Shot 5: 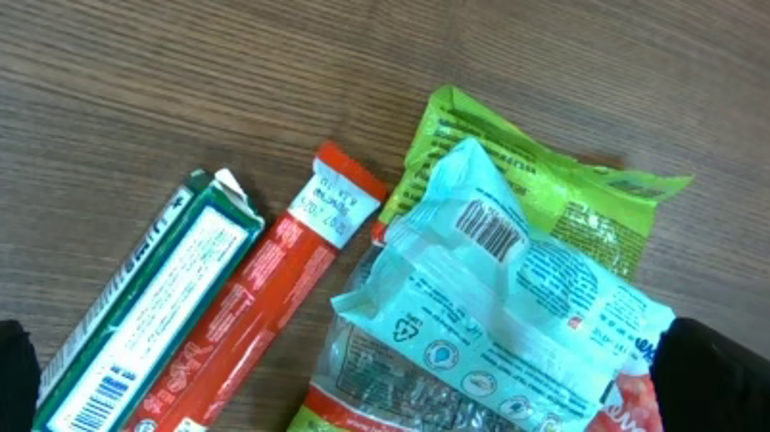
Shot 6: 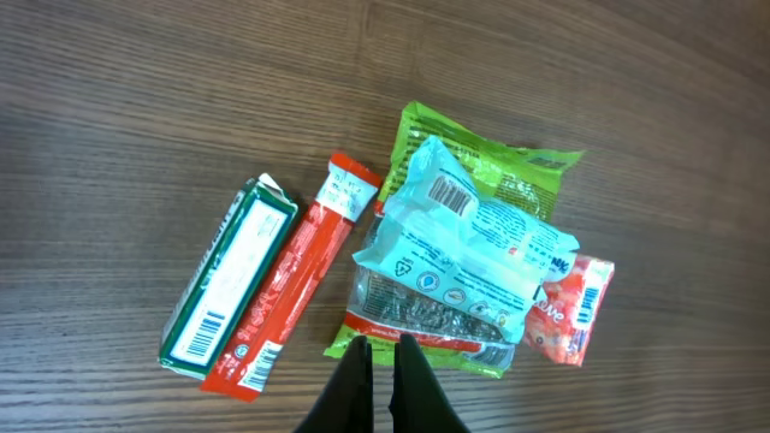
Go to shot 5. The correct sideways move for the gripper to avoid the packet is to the right.
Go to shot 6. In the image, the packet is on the right.
